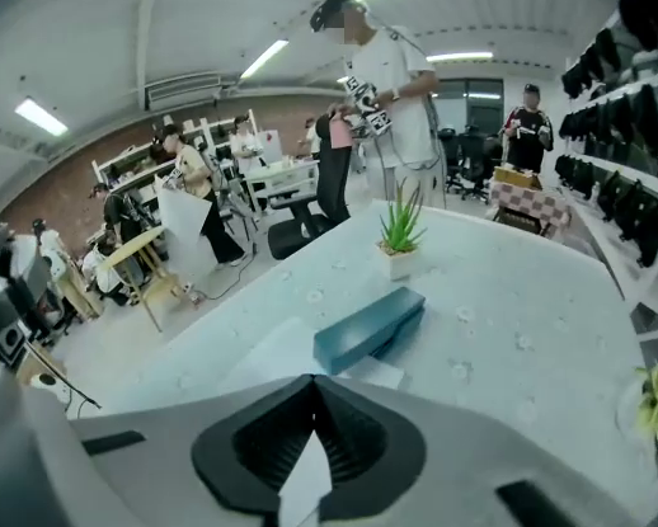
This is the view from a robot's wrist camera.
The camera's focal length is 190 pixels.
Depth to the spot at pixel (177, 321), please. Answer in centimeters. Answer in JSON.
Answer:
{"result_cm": 133.0}
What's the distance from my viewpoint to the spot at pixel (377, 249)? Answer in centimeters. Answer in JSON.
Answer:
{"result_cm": 27.5}
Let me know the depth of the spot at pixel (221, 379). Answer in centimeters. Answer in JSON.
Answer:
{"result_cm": 17.6}
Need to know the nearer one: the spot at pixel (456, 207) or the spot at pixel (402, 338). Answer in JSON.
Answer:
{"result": "spot at pixel (402, 338)"}
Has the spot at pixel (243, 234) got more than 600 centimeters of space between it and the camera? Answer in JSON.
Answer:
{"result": false}
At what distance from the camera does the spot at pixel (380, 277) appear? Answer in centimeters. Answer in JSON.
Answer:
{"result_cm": 28.8}
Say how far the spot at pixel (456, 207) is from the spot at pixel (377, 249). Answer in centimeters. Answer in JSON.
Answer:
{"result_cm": 297.4}
